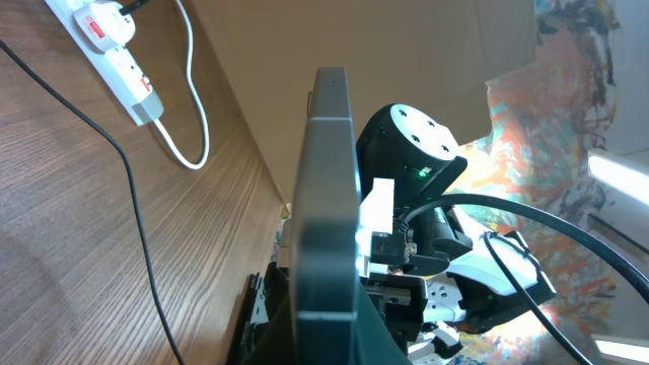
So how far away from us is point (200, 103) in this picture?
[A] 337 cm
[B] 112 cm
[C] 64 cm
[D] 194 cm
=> [C] 64 cm
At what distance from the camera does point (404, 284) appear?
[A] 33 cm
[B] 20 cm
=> [B] 20 cm
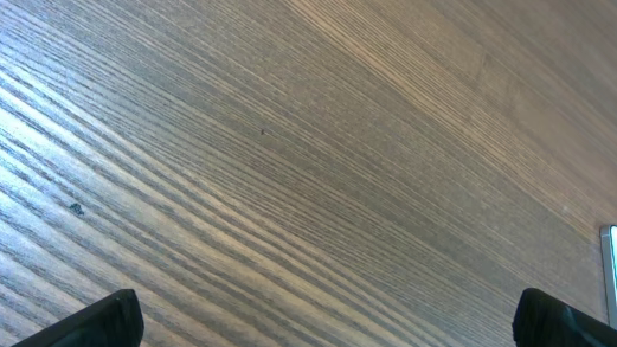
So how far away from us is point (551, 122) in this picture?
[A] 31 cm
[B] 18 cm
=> [A] 31 cm
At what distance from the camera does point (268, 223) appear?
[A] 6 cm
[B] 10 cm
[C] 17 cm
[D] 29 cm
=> [C] 17 cm
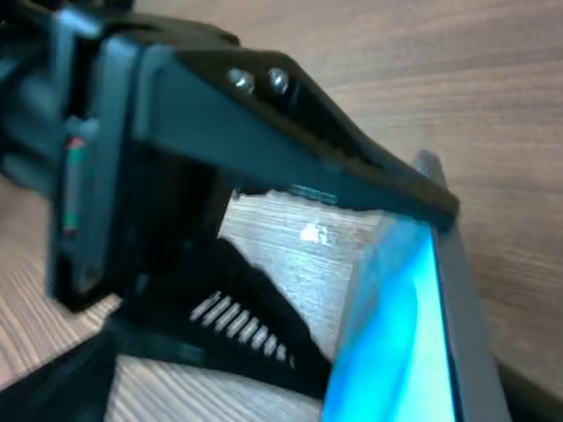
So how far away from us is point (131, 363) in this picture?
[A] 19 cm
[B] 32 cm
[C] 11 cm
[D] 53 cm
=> [B] 32 cm
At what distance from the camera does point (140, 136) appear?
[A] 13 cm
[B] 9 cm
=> [B] 9 cm
